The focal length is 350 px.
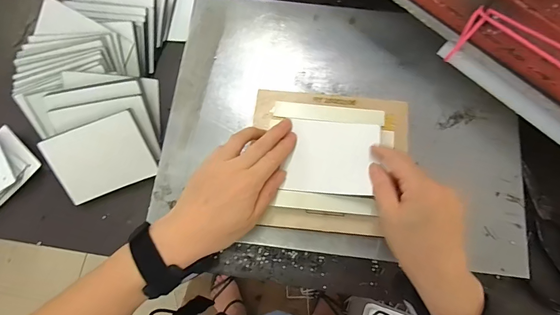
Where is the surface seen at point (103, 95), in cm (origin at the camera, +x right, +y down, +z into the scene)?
(-20.5, -7.2, 40.2)

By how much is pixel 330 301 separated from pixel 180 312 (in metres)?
0.819

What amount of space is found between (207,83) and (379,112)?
0.214 metres

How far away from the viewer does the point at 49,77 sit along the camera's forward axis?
40.8 cm

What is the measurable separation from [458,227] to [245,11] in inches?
14.54

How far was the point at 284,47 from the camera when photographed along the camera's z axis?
1.491ft

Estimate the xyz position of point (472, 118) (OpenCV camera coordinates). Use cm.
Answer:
(23.4, -4.7, 42.1)

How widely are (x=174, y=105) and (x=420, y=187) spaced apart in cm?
29.6

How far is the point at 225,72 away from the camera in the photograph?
0.443m

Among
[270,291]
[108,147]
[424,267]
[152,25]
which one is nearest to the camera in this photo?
[424,267]

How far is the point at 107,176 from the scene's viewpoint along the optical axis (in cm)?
41.3

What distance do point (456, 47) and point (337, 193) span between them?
0.202m

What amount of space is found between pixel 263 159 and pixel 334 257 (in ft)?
0.497

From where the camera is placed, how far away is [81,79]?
40.5 cm

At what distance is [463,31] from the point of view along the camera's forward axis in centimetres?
35.9

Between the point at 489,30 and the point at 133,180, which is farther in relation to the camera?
the point at 133,180

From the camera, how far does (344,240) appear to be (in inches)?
15.16

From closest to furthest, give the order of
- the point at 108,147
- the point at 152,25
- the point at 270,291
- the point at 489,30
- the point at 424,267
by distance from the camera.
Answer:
the point at 424,267 < the point at 489,30 < the point at 108,147 < the point at 152,25 < the point at 270,291

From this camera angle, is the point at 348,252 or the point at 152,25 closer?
the point at 348,252

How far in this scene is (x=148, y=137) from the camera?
410 millimetres

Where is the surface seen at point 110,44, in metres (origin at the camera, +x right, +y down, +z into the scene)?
(-0.208, -0.138, 0.423)

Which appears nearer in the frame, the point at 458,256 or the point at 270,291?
the point at 458,256

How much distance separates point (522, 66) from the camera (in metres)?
0.342
